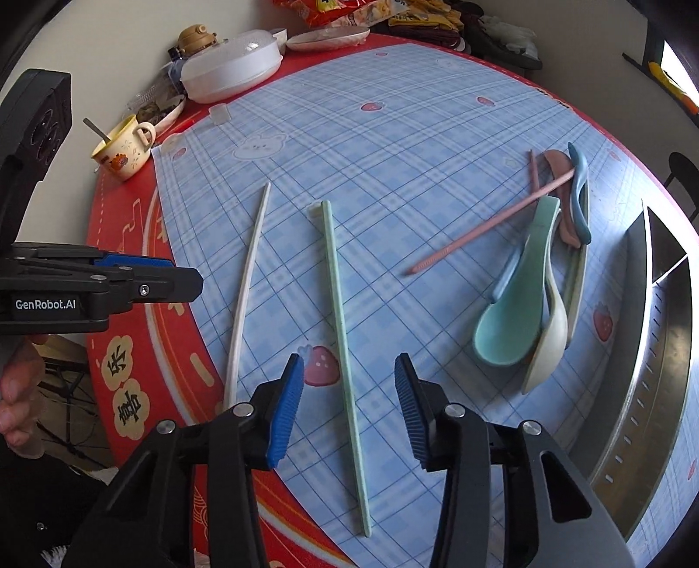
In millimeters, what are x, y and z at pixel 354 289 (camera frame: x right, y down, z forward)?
(4, -1, 170)

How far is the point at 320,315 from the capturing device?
16.6 centimetres

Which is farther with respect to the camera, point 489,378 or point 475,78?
point 475,78

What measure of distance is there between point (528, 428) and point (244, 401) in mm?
150

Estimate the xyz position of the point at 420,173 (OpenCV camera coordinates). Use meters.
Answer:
(0.061, -0.100, 0.208)

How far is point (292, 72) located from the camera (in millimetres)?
372

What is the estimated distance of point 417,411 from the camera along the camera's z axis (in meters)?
0.079

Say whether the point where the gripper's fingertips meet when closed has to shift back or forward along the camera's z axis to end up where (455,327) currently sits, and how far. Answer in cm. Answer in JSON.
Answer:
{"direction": "forward", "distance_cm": 2.1}

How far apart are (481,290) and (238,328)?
0.160m

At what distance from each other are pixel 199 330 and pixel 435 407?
166 mm

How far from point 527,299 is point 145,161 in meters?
0.519

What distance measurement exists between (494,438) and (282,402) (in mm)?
72

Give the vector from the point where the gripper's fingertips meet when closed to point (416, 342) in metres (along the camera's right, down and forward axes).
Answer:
(0.039, -0.006, 0.021)

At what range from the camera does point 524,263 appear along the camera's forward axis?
0.467ft

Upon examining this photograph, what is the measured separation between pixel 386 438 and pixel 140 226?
1.071 ft

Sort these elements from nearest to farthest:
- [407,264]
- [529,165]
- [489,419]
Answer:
[489,419] → [407,264] → [529,165]

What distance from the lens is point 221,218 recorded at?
0.710 ft

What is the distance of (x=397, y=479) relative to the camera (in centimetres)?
11.8

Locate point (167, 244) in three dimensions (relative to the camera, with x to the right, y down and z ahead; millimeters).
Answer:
(-176, -45, 217)

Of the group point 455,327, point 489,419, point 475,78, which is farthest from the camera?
point 475,78

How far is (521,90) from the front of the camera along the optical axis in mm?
283

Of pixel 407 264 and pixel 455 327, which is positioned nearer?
pixel 455 327

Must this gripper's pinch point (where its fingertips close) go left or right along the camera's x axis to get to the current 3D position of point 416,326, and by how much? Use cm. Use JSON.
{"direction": "right", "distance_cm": 4.0}

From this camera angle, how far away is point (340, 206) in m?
0.201

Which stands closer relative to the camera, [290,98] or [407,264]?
[407,264]

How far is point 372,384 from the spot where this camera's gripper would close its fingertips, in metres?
0.025

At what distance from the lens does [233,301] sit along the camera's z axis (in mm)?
178
